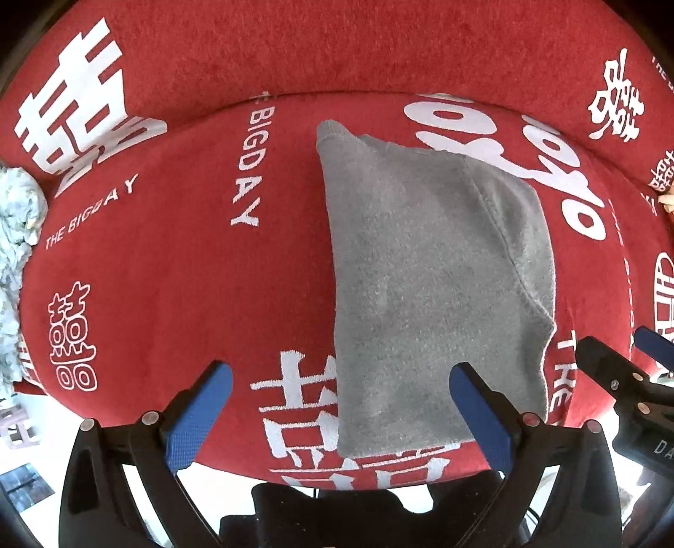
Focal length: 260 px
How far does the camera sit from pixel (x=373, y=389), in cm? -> 18.0cm.
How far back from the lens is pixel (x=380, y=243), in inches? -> 7.4in.
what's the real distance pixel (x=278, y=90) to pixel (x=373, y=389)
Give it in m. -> 0.377m.
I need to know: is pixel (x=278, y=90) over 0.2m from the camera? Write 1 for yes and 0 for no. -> 1
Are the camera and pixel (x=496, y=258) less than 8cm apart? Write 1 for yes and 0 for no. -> 0
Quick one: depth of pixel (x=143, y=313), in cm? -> 26.3cm.
